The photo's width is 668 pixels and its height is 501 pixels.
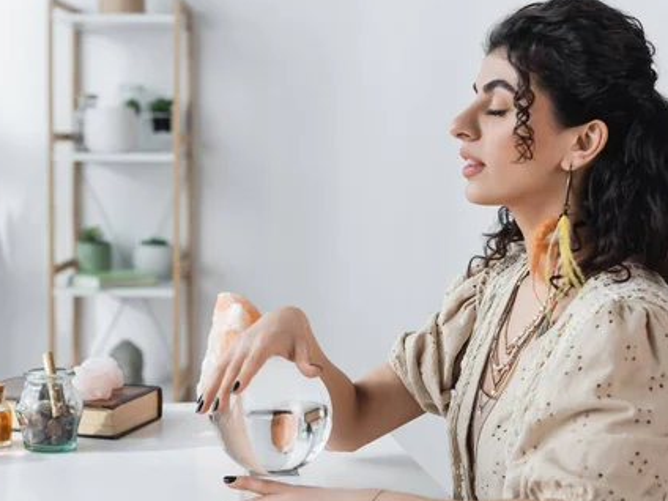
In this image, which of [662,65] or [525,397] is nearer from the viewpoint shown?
[525,397]

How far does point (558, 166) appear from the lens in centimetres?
149

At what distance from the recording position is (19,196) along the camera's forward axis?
3.67 metres

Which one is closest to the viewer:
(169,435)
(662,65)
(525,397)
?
(525,397)

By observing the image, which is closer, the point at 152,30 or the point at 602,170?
the point at 602,170

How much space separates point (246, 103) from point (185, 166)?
28cm

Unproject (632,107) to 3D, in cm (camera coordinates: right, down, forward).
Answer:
(38, -18, 146)

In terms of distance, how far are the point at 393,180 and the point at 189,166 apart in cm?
66

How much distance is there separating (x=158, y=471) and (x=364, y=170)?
7.58 feet

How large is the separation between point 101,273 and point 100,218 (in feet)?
0.88

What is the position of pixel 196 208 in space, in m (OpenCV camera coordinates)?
(-0.45, -0.14, 3.69)

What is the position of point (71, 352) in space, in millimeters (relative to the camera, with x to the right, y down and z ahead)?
(-859, 333, 3708)

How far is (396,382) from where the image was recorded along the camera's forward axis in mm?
1765

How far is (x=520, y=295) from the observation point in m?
1.63

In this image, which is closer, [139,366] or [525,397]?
[525,397]

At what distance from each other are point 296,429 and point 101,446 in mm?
383

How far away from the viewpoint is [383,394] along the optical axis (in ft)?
5.70

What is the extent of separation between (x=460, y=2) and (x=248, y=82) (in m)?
0.73

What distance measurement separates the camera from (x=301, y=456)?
4.61 feet

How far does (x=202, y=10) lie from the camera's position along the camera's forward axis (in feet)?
12.0

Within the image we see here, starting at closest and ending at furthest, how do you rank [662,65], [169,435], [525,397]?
[525,397] → [169,435] → [662,65]

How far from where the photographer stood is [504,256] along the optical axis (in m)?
1.76

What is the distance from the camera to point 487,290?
5.65 ft
